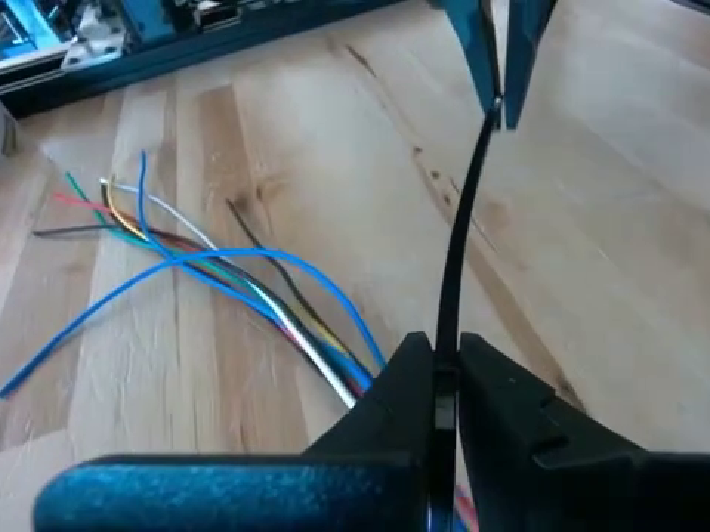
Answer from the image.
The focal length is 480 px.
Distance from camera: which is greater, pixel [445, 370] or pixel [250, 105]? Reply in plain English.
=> That would be pixel [250, 105].
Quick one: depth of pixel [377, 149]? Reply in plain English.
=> Roughly 0.271 m from the viewpoint.
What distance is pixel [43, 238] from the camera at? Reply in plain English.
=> It's 0.286 m away.
